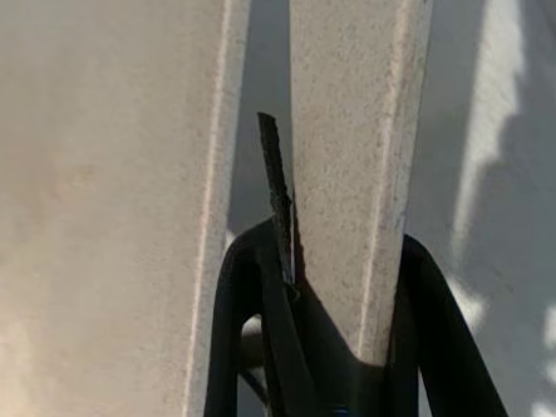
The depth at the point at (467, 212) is 366 mm.
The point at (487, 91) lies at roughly 362 mm from the camera.
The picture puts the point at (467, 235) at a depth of 368 mm.
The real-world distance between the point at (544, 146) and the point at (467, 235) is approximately 51 mm.
